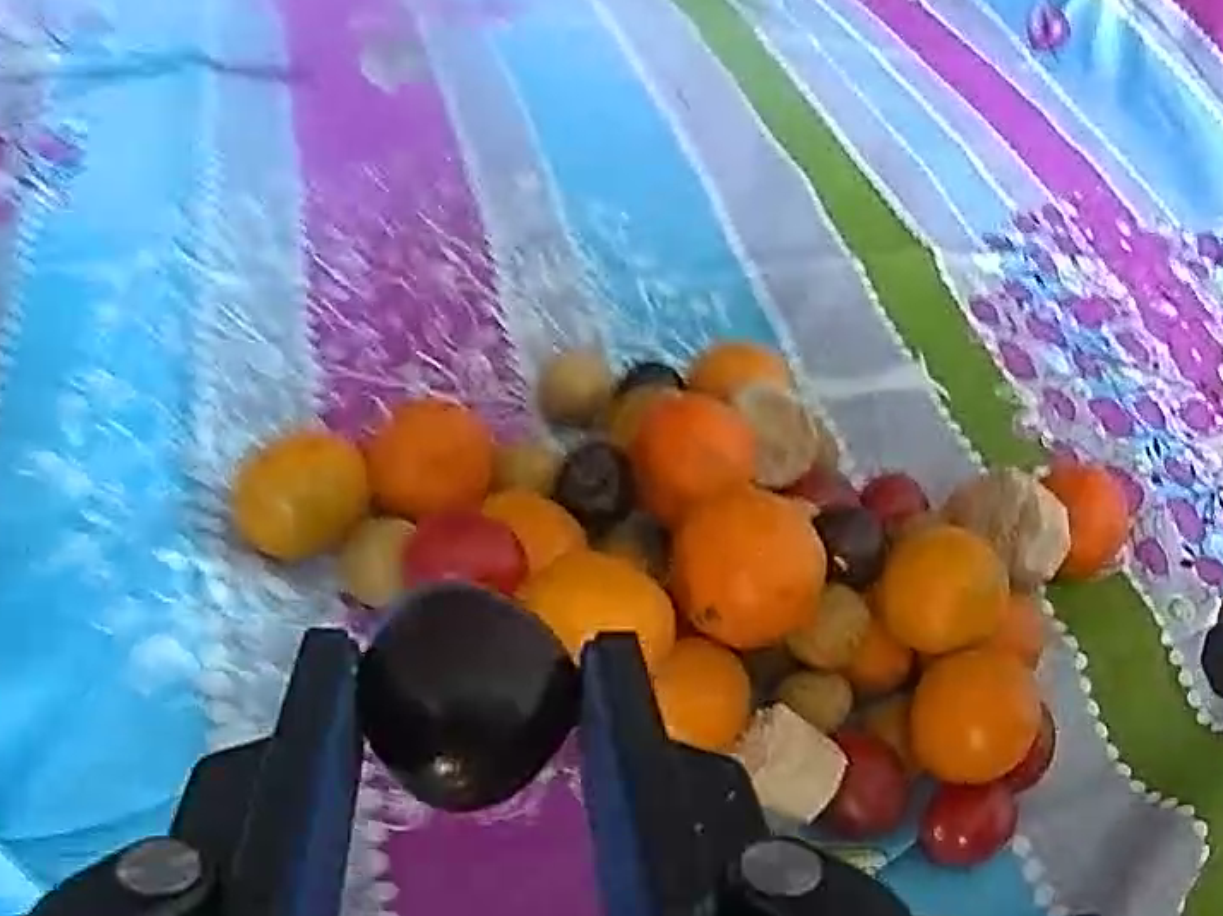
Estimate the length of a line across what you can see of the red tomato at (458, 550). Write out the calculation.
Physical size: about 3.1 cm
Opposite edges: (405, 546), (525, 556)
Apparent size = sqrt((525 - 405)^2 + (556 - 546)^2) = 120 px
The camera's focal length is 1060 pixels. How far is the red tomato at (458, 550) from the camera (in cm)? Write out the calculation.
Depth = focal length * physical size / apparent size = 1060 * 3.1 / 120 = 27.4 cm
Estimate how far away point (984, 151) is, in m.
0.566
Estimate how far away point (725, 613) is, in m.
0.263
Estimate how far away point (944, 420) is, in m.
0.392
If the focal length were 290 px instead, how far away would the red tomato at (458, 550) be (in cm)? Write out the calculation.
Depth = focal length * physical size / apparent size = 290 * 3.1 / 120 = 7.5 cm
